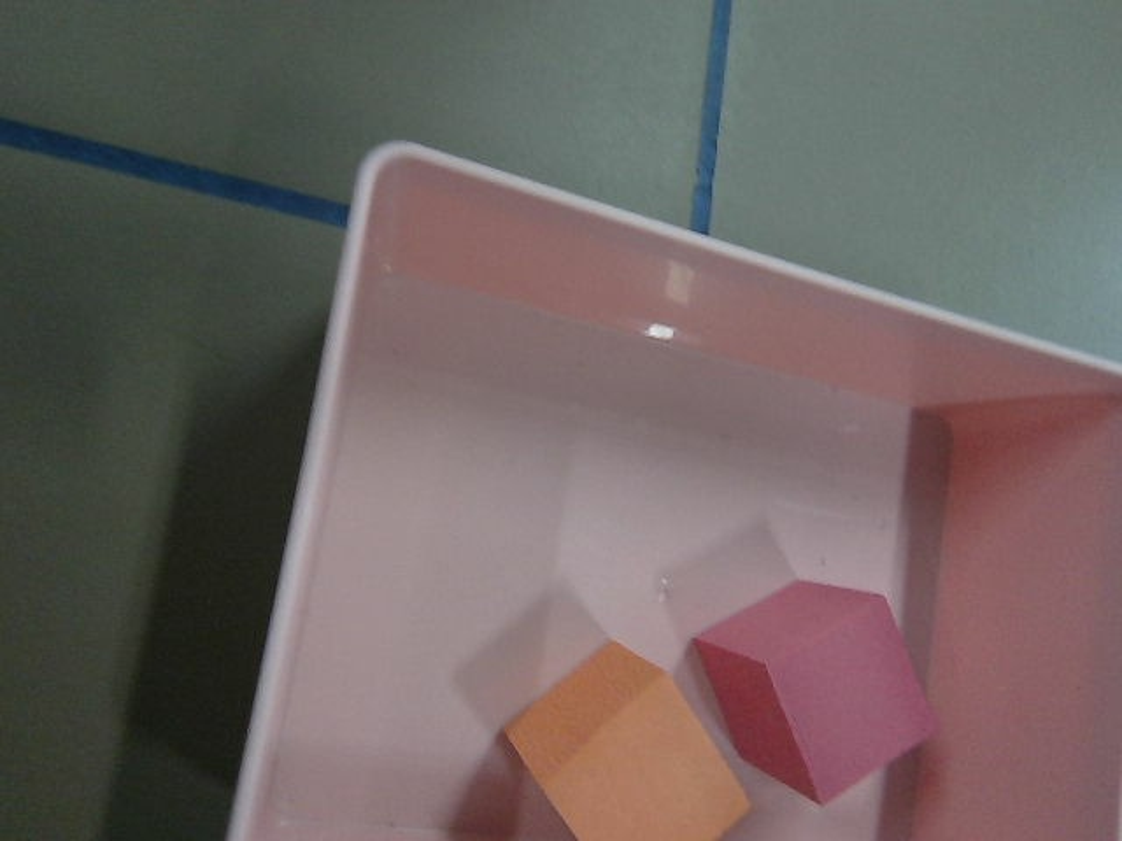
Is the red block at (812, 675) more than 35 millimetres wide, edge to edge? Answer in JSON.
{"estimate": true}
